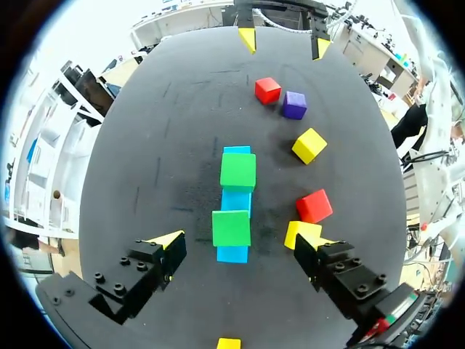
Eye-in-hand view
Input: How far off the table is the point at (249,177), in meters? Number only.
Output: 0.060
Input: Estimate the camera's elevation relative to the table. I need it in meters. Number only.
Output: 0.184
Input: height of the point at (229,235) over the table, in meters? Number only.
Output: 0.059
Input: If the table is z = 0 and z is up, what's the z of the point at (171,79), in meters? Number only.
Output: 0.000
